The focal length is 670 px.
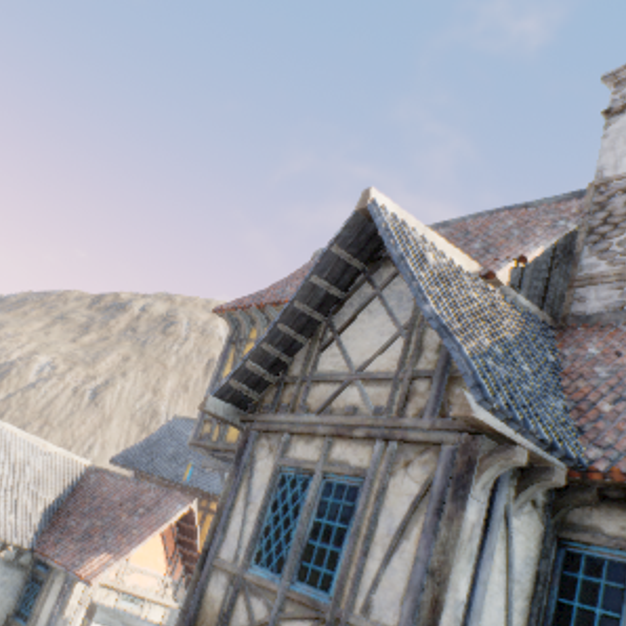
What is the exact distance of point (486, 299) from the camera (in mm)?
9478

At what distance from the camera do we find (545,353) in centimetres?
938

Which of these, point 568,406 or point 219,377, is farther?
point 219,377

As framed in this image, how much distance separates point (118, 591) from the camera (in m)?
18.6

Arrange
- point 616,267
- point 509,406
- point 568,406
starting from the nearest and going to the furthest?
point 509,406 < point 568,406 < point 616,267

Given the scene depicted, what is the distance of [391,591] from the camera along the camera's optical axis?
21.9ft

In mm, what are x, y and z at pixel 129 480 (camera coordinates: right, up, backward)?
(-6033, -5443, -21150)

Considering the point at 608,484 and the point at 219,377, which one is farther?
the point at 219,377

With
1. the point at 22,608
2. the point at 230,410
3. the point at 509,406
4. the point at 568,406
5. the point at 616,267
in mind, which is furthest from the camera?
the point at 22,608

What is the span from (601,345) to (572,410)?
2.04 meters

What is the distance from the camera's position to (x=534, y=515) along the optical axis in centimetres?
708

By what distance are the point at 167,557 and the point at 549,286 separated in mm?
13915

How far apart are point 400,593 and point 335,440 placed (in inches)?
82.4

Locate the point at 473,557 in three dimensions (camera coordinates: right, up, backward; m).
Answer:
(1.37, -2.21, -6.53)

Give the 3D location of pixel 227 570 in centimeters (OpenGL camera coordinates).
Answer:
(-114, -329, -859)

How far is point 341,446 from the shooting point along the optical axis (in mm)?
8176

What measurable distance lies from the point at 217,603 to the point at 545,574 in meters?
3.85

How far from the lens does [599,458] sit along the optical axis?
6.76 meters

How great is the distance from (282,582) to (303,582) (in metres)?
0.31

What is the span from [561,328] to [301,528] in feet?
17.1

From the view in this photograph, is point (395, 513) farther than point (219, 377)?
No

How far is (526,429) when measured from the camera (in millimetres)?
6398

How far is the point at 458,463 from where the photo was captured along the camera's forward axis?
684cm
